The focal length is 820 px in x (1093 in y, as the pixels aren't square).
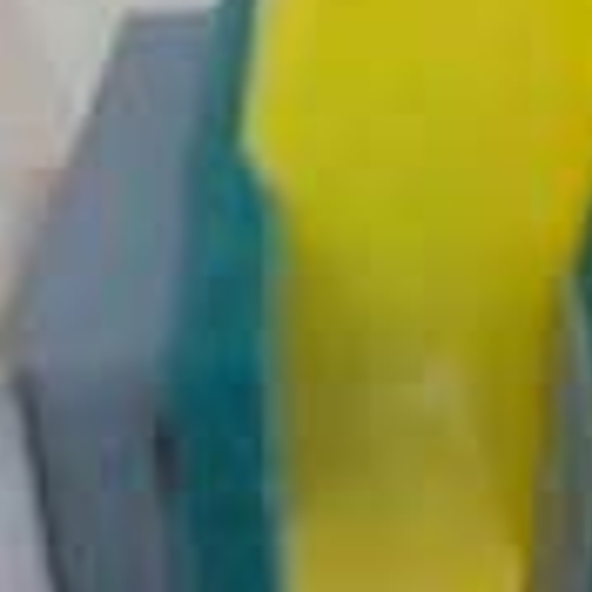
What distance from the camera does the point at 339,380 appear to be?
0.182 ft

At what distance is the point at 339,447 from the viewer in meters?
0.06

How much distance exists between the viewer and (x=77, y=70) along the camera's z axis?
163mm

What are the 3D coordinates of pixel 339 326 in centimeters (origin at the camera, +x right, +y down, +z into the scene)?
(0.3, 0.2, 5.4)

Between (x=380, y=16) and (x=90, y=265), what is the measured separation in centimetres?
2.1

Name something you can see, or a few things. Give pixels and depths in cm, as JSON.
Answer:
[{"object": "banana", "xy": [460, 252], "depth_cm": 5.3}]

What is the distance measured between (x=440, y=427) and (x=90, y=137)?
0.099 feet

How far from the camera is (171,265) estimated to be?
0.169 feet

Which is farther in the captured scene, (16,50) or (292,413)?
(16,50)

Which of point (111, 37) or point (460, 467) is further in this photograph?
point (111, 37)

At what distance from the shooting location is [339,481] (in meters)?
0.06

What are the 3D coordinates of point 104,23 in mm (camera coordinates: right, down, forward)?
(-37, -40, 160)

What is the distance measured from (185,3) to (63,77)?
2.7cm

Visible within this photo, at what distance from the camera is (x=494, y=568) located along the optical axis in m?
0.06

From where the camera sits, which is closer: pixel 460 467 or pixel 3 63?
pixel 460 467

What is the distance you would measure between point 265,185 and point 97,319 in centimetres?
1.3

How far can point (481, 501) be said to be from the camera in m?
0.06

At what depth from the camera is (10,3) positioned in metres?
0.16
